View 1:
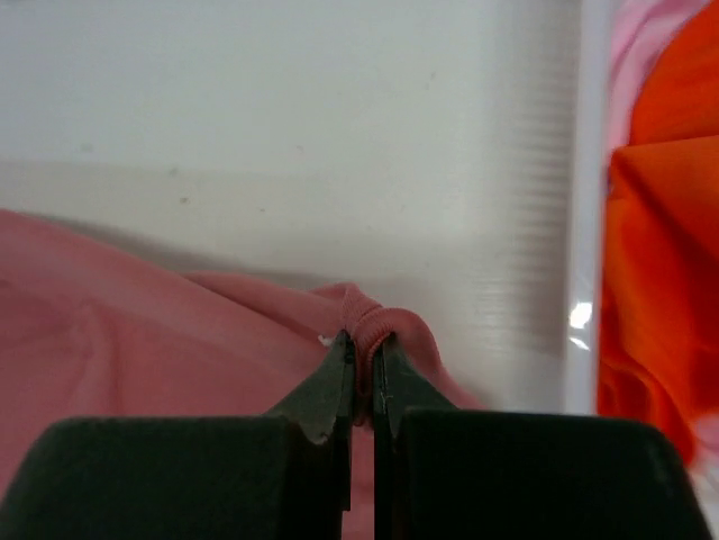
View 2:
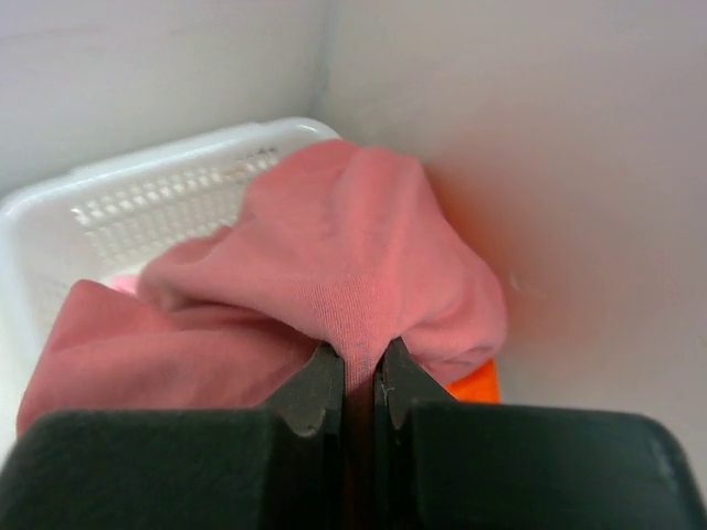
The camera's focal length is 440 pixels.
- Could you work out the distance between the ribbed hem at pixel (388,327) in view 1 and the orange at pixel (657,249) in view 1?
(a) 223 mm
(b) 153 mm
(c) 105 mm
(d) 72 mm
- (b)
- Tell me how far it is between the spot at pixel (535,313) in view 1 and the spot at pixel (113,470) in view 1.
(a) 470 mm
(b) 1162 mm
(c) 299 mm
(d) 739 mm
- (c)
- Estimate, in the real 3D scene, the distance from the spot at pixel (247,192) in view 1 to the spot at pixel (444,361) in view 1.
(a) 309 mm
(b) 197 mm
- (b)
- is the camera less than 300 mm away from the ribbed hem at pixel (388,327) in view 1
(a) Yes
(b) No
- (a)
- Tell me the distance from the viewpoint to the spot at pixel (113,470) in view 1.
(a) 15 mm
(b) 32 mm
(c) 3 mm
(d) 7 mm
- (b)
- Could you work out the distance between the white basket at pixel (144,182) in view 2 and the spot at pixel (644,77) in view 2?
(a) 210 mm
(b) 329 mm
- (b)
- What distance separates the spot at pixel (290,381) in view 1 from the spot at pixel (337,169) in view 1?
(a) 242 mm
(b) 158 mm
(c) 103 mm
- (b)
